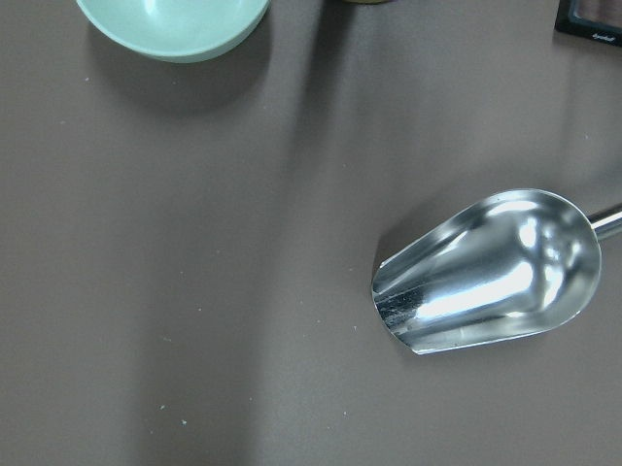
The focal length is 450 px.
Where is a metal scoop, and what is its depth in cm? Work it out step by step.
Pixel: (486, 273)
Edge pixels: (373, 295), (599, 245)
Size in pixels = √((599 − 373)² + (295 − 245)²) = 231 px
Real size ≈ 15.1 cm
Distance from the camera = focal length × real size ÷ size in pixels = 450 × 15.1 ÷ 231 = 29.4 cm
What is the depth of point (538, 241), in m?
0.302
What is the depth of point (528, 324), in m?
0.301
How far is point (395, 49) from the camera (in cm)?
33.4
